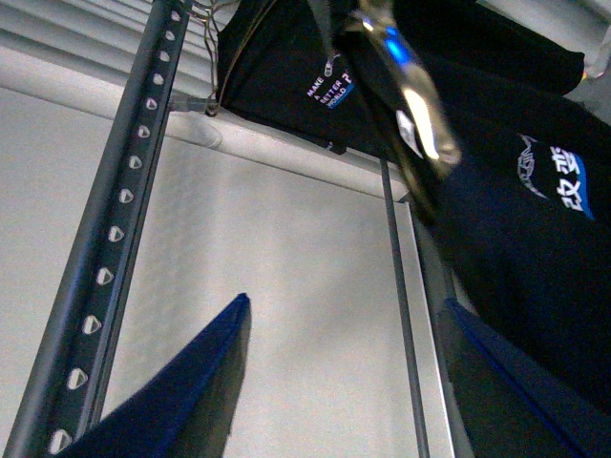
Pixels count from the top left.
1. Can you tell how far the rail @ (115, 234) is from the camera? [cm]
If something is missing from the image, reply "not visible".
45.5 cm
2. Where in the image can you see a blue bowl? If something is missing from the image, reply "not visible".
not visible
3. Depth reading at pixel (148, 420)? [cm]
6.0 cm
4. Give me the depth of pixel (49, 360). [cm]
34.6 cm
